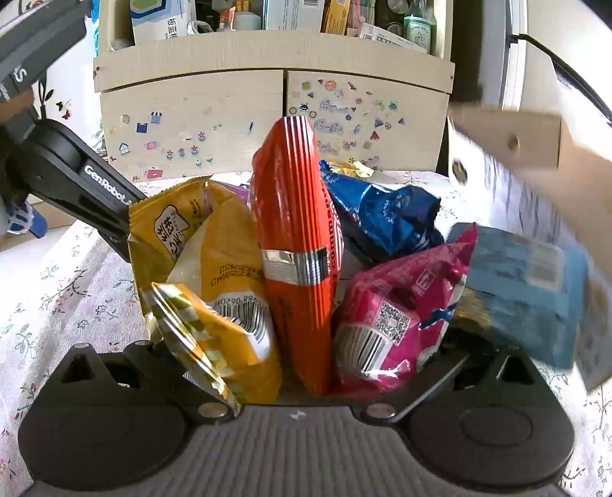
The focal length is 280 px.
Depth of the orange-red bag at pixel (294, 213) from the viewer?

That's 0.076 m.

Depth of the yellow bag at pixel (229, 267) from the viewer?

That's 0.094 m.

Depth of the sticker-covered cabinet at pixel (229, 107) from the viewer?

That's 0.328 m.

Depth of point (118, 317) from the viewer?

That's 0.155 m.

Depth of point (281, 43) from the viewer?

That's 0.286 m.

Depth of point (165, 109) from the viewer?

That's 0.311 m.

